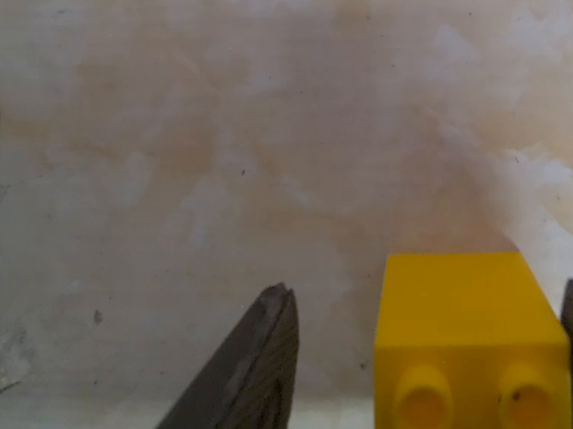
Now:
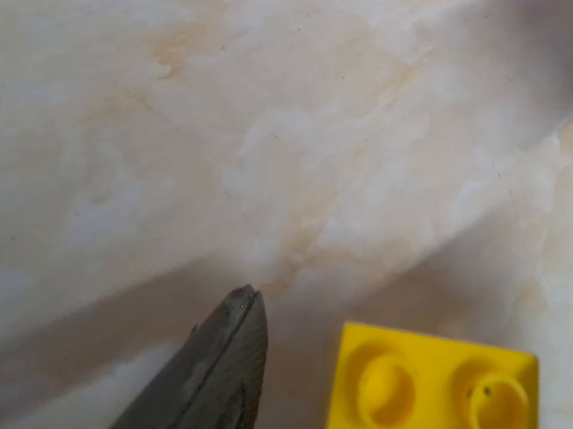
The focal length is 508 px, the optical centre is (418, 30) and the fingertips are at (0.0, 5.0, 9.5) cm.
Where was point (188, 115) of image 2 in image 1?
out of view
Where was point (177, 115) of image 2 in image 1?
out of view
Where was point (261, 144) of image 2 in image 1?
out of view
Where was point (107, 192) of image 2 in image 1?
[546, 11]
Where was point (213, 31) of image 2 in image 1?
out of view
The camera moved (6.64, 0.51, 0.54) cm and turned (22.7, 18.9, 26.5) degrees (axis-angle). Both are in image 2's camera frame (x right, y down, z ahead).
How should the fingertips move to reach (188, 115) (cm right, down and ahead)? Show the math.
Same point in image 1: out of view, so can't triangulate
Depth ~ 12.4 cm
Right of the camera = (x - centre x) * depth / focal length = (188 - 418) * 12.4 / 508 = -5.6 cm
Down from the camera = (y - centre y) * depth / focal length = (115 - 30) * 12.4 / 508 = 2.1 cm
Offset = (right, down, depth) - fingertips = (-5.6, 2.1, 12.4) - (0.0, 5.0, 9.5) = (-5.6, -2.9, 2.9) cm
Would the fingertips close on that exact spot? no
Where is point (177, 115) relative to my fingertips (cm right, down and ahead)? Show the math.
Same point in image 1: out of view, so can't triangulate
Depth ~ 12.3 cm
Right of the camera ~ -5.9 cm
Down from the camera ~ 1.9 cm
Offset = (right, down, depth) - fingertips = (-5.9, 1.9, 12.3) - (0.0, 5.0, 9.5) = (-5.9, -3.1, 2.8) cm
Would the fingertips close on that exact spot? no
